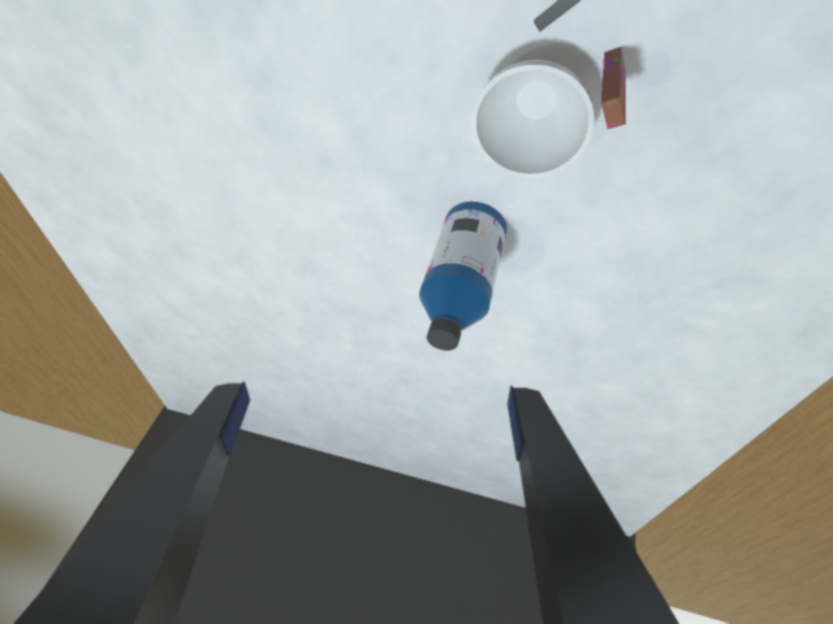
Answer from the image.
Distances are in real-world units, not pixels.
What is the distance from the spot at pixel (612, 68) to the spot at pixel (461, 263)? approximately 19.5 cm
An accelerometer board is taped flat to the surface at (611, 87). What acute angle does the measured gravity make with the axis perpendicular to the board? approximately 90°
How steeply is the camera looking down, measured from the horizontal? approximately 38°
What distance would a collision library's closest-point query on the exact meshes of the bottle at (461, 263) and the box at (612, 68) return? approximately 16.4 cm
